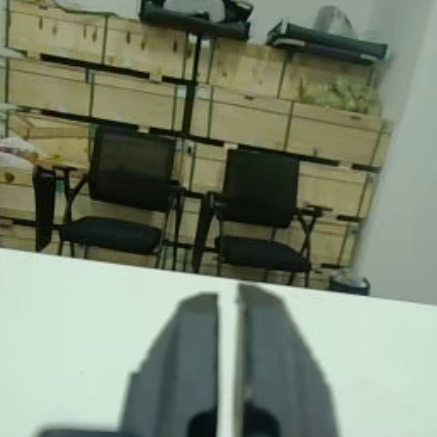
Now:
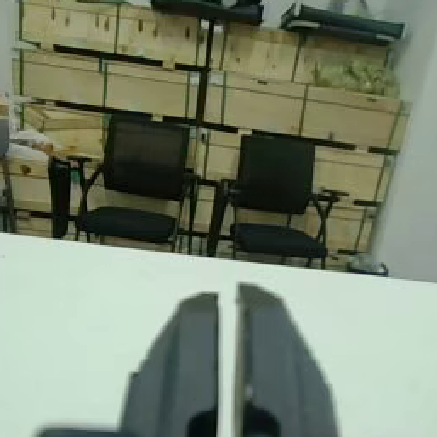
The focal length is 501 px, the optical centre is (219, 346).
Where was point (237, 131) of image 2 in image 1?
[223, 145]
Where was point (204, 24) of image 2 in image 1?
[192, 38]
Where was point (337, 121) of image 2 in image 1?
[321, 138]
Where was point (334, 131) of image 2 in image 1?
[318, 148]
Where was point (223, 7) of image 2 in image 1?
[211, 22]
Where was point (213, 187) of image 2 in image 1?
[199, 200]
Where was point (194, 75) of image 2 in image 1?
[181, 88]
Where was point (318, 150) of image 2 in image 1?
[303, 165]
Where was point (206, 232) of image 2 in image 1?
[191, 243]
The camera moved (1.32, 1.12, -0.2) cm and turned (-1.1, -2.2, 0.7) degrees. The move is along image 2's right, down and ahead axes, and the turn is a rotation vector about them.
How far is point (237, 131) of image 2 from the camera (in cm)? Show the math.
In image 1: (223, 145)
Lens distortion: small
With the camera's turn undone = (223, 145) rotated by (1.1, 2.2, -0.7) degrees = (240, 133)
Shift in x = 240 - 237 = 3 px, too small to triangulate
Estimated depth ≈ 278.3 cm
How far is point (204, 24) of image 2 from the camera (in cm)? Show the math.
In image 1: (192, 38)
Lens distortion: small
With the camera's turn undone = (192, 38) rotated by (1.1, 2.2, -0.7) degrees = (207, 25)
Shift in x = 207 - 204 = 3 px, too small to triangulate
Estimated depth ≈ 265.2 cm
